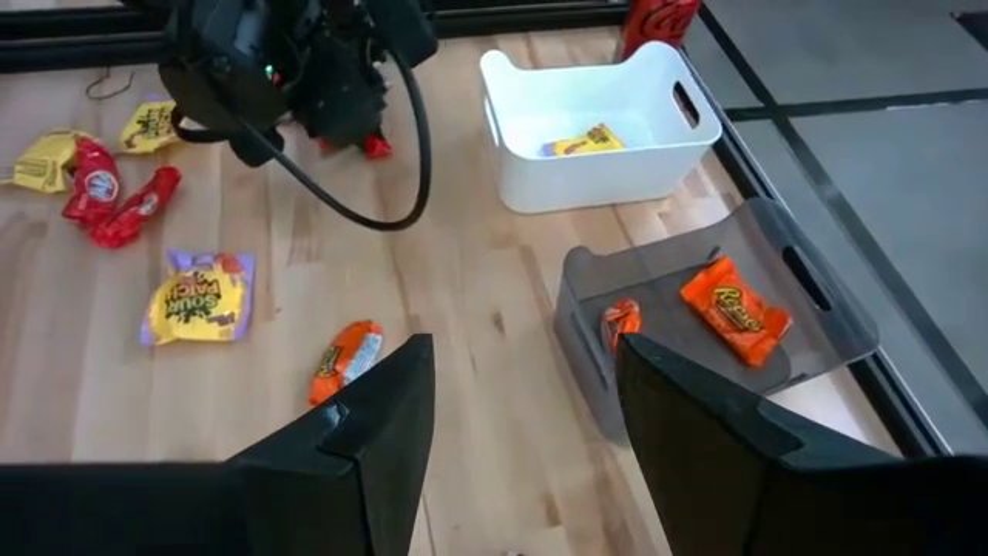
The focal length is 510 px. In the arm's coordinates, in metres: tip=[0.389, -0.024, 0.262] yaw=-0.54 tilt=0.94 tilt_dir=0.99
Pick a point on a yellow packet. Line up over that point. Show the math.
Yellow packet: pixel (196, 297)
Where the gripper would land: (487, 523)
Error right in the image ≈ -0.223 m
Error up in the image ≈ 0.148 m
Image right, in the arm's axes = (cos(yaw), sin(yaw)) = (cos(-0.54), sin(-0.54)) = (0.858, -0.514)
Image up, in the arm's axes = (-sin(yaw), cos(yaw)) = (0.514, 0.858)
Move = error right · image right + error up · image up = -0.223 · (0.858, -0.514) + 0.148 · (0.514, 0.858) = (-0.115, 0.242) m
New position = tip + move = (0.389, -0.024) + (-0.115, 0.242) = (0.274, 0.218) m
Length of the move = √((-0.115)² + 0.242²) = 0.268 m
Lined up already (within 0.02 m)? 0.268 ≥ 0.02, so no
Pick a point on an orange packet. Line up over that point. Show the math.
Orange packet: pixel (735, 309)
Where the gripper would land: (487, 523)
Error right in the image ≈ 0.199 m
Error up in the image ≈ 0.154 m
Image right, in the arm's axes = (cos(yaw), sin(yaw)) = (cos(-0.54), sin(-0.54)) = (0.858, -0.514)
Image up, in the arm's axes = (-sin(yaw), cos(yaw)) = (0.514, 0.858)
Move = error right · image right + error up · image up = 0.199 · (0.858, -0.514) + 0.154 · (0.514, 0.858) = (0.250, 0.030) m
New position = tip + move = (0.389, -0.024) + (0.250, 0.030) = (0.639, 0.006) m
Length of the move = √(0.250² + 0.030²) = 0.252 m
Lined up already (within 0.02 m)? 0.252 ≥ 0.02, so no
